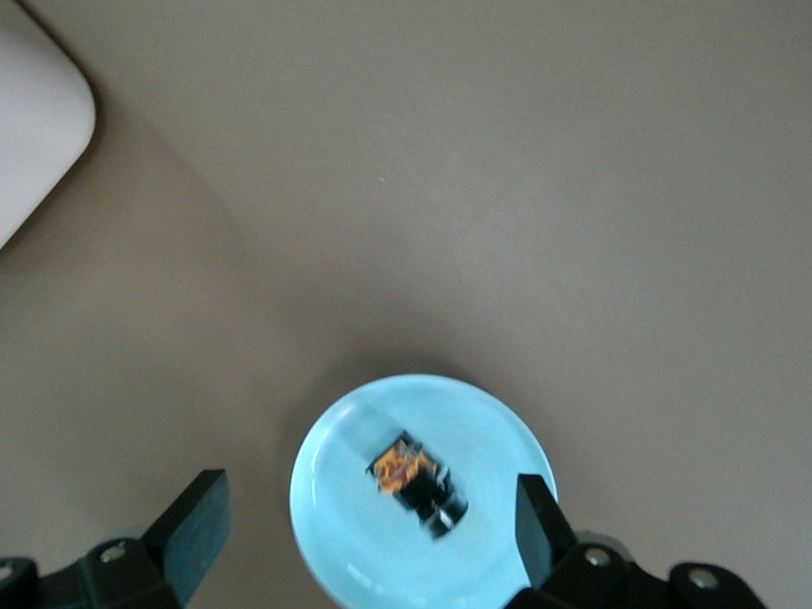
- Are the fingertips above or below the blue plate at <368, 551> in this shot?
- above
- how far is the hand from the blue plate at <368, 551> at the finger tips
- 21.5 cm
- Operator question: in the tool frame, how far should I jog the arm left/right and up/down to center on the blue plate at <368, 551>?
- left: 1.6 cm, down: 13.4 cm
